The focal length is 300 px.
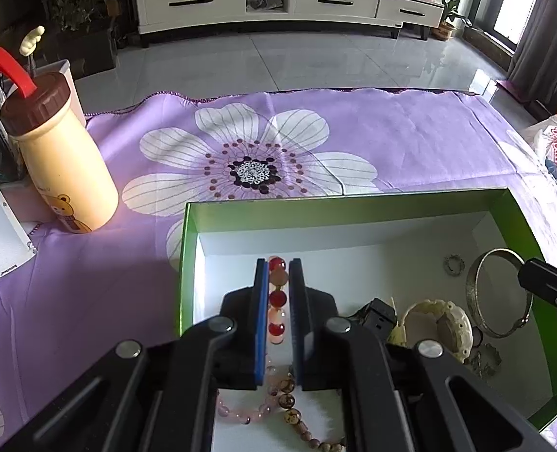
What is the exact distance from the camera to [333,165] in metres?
0.314

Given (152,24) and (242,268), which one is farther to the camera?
(152,24)

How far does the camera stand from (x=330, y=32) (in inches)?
62.81

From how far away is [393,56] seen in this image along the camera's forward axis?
4.916ft

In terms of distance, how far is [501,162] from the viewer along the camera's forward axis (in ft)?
1.148

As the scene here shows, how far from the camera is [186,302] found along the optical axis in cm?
15.9

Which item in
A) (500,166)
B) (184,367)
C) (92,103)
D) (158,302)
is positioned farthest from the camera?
(92,103)

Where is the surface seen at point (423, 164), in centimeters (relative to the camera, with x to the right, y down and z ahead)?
(17.7, -7.2, 32.8)

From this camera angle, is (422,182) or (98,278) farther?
(422,182)

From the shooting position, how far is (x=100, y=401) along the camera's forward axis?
5.2 centimetres

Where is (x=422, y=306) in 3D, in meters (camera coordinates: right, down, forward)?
(0.111, 0.066, 0.208)

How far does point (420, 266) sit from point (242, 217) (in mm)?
166

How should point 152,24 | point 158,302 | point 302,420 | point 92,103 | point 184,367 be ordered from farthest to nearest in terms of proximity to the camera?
point 152,24 > point 92,103 > point 158,302 > point 302,420 > point 184,367

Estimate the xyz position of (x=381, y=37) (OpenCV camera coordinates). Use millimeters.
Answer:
(715, -1265, 1651)

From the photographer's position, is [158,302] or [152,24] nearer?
[158,302]

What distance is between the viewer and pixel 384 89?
41.8cm

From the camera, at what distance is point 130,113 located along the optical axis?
326 mm

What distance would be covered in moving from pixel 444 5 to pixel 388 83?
1122 mm

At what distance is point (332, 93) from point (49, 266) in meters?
0.414

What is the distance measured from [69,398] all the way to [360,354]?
0.232ft

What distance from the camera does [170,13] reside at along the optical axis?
1.201 meters

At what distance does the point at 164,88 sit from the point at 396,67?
125.8 centimetres

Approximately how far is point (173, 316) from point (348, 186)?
205 mm
